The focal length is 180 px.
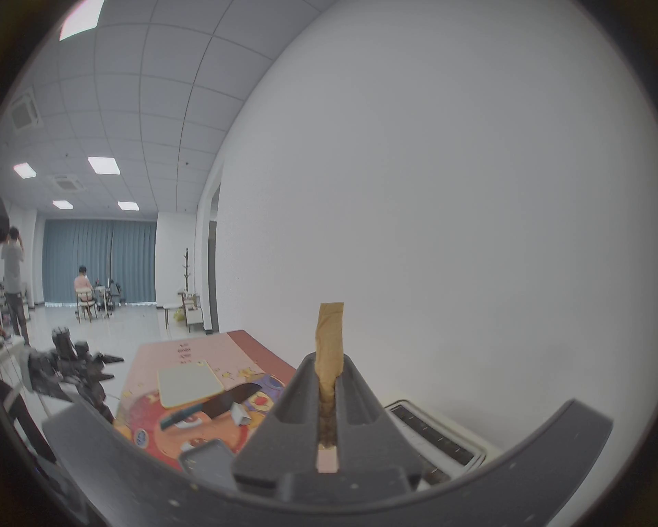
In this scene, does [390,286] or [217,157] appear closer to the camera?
[390,286]

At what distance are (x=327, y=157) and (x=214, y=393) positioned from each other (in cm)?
78.2

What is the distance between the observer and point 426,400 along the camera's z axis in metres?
0.273

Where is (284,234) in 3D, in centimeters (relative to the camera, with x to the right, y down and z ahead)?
(-15.9, -10.6, 63.8)

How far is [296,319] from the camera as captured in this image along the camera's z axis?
0.582 m

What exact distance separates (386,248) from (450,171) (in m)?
0.192

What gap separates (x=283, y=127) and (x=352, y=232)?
0.684m

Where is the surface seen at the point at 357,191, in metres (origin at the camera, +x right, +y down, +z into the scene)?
(0.070, -0.172, 0.403)

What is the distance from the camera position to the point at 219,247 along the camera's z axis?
1500mm

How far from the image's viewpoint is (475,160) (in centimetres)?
22.1

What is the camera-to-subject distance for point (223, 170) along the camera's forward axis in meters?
1.657

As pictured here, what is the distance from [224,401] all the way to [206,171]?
3.631 metres

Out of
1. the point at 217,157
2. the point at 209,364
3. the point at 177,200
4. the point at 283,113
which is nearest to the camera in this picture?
the point at 209,364

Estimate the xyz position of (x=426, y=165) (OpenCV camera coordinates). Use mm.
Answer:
(186, -186, 285)

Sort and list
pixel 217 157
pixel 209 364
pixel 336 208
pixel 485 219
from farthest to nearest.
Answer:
pixel 217 157
pixel 209 364
pixel 336 208
pixel 485 219

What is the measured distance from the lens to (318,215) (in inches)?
19.92

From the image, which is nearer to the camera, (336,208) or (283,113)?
(336,208)

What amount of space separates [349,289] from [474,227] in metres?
0.292

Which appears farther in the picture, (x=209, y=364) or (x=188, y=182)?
(x=188, y=182)

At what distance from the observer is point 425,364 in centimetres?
28.6

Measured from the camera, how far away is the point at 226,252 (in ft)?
4.282

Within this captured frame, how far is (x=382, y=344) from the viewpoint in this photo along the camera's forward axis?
1.161 ft

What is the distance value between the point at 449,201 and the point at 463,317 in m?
0.198
